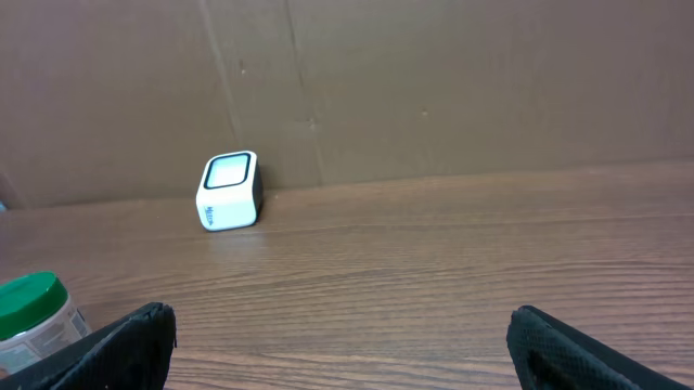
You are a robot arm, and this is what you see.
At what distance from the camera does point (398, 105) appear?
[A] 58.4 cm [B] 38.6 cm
A
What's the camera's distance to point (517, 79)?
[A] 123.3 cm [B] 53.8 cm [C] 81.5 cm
B
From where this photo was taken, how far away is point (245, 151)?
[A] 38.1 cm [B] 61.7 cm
B
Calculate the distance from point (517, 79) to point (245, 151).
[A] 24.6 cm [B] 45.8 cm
B
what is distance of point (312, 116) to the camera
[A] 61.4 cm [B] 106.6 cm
A
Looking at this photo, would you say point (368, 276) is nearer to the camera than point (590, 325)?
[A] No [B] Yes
A
